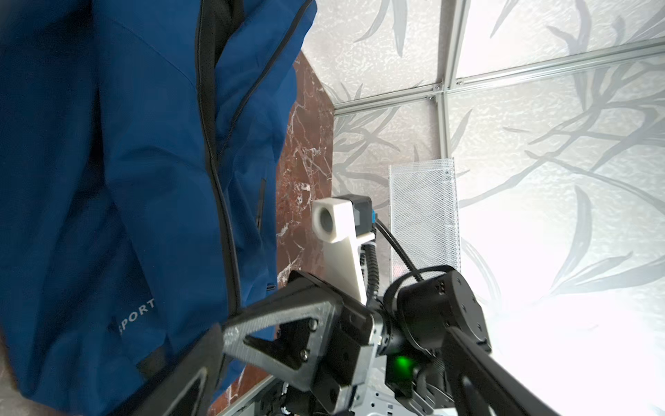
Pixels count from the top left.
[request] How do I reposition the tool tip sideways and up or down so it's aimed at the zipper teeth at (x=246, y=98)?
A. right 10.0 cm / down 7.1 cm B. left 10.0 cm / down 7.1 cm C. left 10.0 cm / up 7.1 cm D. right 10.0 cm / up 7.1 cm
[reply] C.
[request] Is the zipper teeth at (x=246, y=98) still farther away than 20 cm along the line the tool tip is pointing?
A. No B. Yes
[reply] B.
